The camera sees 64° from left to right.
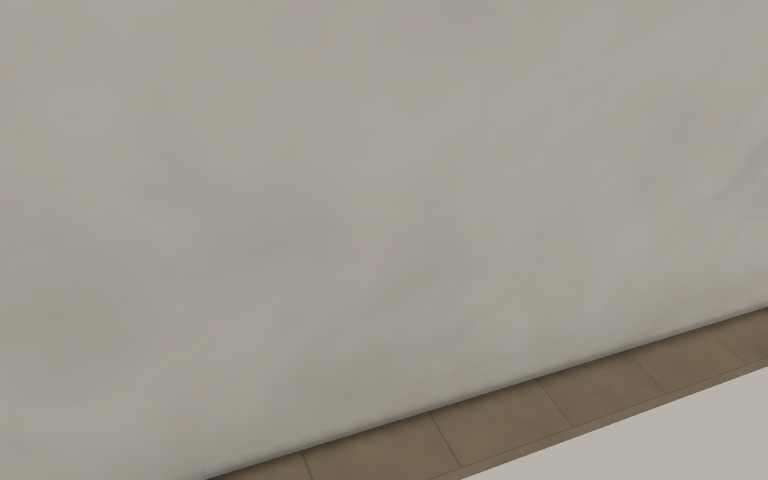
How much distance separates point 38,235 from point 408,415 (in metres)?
0.87

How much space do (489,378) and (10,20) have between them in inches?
44.98

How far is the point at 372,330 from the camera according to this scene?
110.6cm

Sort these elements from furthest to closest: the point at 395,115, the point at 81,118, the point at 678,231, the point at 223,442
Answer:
the point at 678,231 → the point at 223,442 → the point at 395,115 → the point at 81,118

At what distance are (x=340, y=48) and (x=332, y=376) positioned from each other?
2.078 ft

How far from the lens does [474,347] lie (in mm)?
1289

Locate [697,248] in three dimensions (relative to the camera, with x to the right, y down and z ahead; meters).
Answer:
(0.736, 0.020, 1.435)

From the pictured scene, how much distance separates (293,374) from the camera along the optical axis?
1089 millimetres

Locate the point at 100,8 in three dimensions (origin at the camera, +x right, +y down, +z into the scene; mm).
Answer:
(-280, -229, 603)

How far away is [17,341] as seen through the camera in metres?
0.80

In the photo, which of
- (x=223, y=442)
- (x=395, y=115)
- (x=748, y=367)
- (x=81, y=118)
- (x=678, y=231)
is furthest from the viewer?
(x=748, y=367)

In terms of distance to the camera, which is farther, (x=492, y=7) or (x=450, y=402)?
(x=450, y=402)

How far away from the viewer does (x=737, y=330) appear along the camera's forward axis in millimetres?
1746

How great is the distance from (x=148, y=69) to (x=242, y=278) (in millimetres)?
343

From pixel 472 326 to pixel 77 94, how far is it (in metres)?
0.84

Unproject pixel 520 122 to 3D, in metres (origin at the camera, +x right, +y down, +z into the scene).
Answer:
(0.210, -0.181, 0.941)

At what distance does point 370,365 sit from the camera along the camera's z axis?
3.842 feet

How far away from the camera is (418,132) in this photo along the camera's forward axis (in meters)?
0.87

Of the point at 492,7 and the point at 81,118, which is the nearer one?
the point at 81,118

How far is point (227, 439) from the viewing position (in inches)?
44.29

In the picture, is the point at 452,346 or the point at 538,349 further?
the point at 538,349

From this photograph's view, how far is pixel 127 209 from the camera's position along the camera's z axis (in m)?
0.75

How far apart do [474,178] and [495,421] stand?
65.7 centimetres
